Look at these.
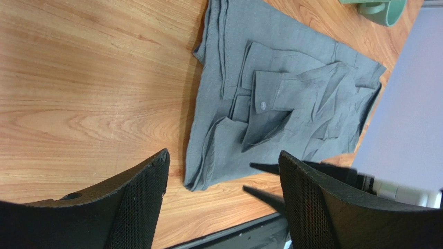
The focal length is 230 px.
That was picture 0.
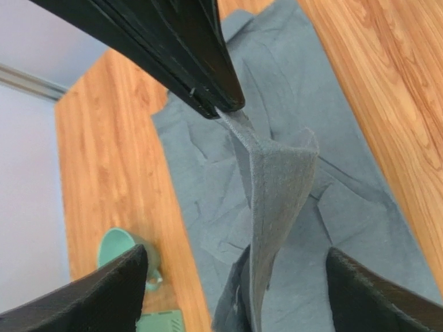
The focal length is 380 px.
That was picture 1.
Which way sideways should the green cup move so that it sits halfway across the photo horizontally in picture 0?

left

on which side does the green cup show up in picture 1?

left

